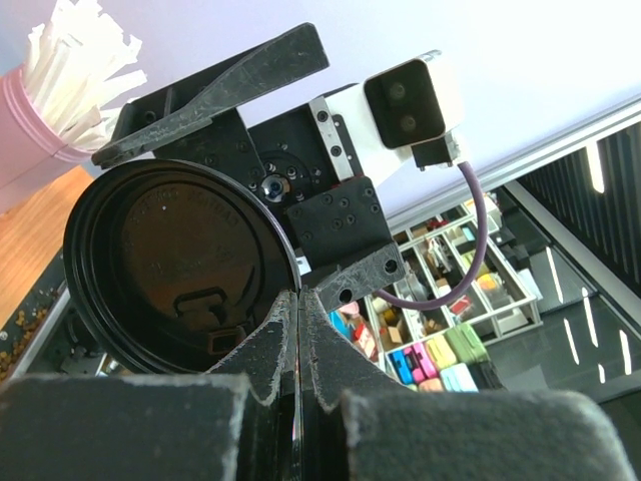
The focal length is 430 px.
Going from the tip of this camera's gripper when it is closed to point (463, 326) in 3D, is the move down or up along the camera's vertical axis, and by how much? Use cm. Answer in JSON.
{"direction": "down", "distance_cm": 85.6}

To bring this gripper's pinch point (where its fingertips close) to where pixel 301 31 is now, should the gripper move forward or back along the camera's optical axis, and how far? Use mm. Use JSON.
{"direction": "forward", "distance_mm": 55}

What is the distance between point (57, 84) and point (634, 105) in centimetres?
82.1

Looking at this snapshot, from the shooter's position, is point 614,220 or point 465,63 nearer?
point 465,63

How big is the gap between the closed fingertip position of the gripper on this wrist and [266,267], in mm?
15

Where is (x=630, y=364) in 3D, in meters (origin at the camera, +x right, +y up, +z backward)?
(2.755, -1.103, -3.926)

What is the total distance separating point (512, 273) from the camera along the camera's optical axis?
4.486 m

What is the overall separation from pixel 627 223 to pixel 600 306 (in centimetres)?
86.3

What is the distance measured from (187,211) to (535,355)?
4787mm

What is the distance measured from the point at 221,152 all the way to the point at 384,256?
0.339ft

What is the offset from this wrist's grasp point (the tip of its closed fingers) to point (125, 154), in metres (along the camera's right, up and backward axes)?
(-0.061, 0.049, -0.001)

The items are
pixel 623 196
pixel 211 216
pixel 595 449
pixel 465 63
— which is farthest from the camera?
pixel 623 196

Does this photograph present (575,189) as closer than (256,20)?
No

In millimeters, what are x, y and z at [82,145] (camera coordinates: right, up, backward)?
(-236, 94, -417)

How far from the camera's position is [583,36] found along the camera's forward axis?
663mm

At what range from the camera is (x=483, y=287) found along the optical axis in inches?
183.54

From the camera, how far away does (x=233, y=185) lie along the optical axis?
0.455 ft

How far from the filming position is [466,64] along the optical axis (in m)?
0.671

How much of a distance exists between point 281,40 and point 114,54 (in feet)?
0.957

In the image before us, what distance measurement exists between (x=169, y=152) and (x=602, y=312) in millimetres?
4857

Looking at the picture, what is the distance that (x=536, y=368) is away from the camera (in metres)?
4.233

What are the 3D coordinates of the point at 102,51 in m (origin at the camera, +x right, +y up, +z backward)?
(-0.206, 0.178, -0.398)

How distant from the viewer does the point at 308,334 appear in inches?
3.93

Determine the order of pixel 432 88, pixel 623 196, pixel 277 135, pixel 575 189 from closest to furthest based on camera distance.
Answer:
pixel 432 88 → pixel 277 135 → pixel 623 196 → pixel 575 189

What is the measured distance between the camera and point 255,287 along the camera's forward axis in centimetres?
15.5

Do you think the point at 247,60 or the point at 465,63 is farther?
the point at 465,63

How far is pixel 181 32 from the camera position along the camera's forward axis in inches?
24.27
